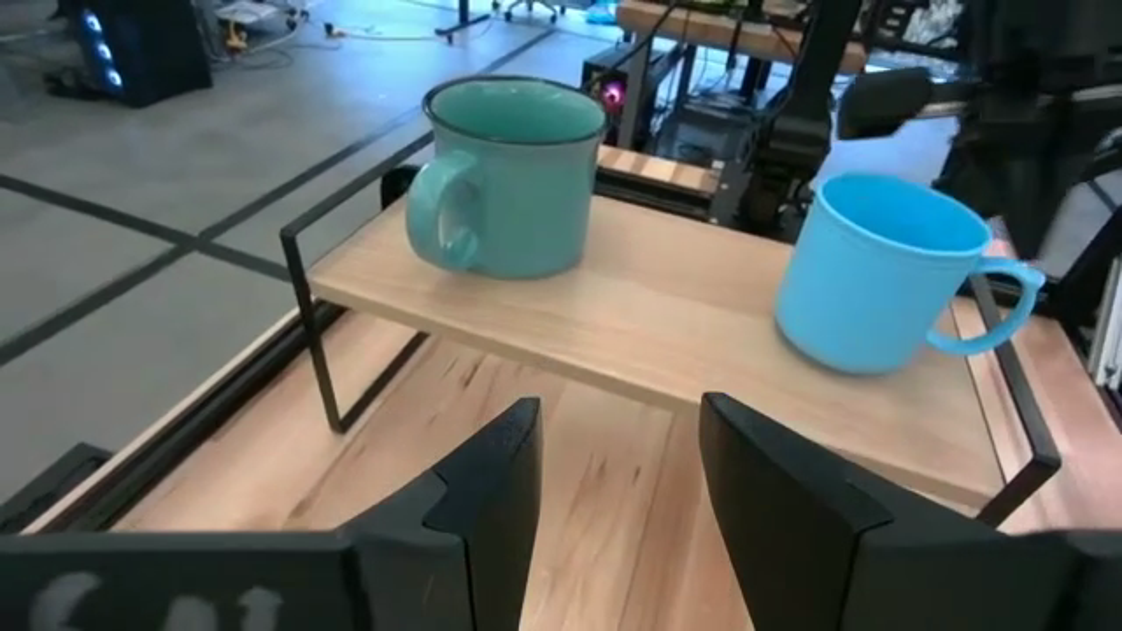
[request] in this photo, which way does the blue mug located at 889,248 have to slide to end up at the handle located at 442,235: right or left?
[reply] left
[request] Does the large teal mug located at 500,193 stay within the width that fits between gripper fingers opened to 14cm? True or false?
[reply] True.
[request] The large teal mug located at 500,193 is the destination. Which way should the blue mug located at 889,248 be pushed: left or right?
[reply] left
[request] Is the width of the blue mug located at 889,248 under 20cm? True or false?
[reply] True.
